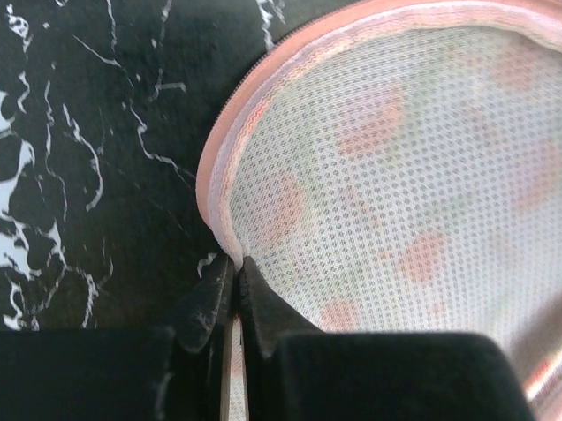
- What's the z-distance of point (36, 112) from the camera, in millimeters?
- About 130 millimeters
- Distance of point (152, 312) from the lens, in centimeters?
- About 16.4 centimeters
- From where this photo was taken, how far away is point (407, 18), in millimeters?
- About 131 millimeters
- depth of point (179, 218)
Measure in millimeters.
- About 150 millimeters
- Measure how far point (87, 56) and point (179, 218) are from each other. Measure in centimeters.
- About 6.7 centimeters
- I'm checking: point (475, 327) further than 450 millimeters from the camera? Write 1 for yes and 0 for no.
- 0
